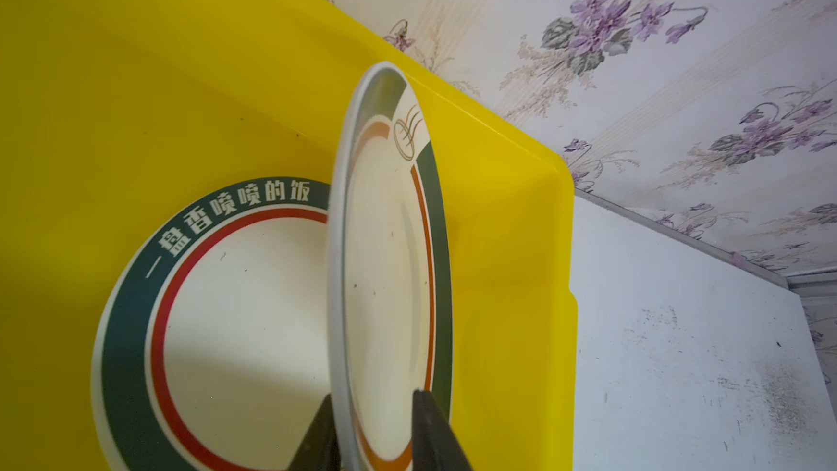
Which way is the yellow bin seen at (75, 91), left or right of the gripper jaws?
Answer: left
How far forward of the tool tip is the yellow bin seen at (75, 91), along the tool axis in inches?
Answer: approx. 5.5 inches
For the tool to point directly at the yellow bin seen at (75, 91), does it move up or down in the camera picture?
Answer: up
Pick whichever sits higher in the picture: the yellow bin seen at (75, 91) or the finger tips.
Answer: the yellow bin seen at (75, 91)
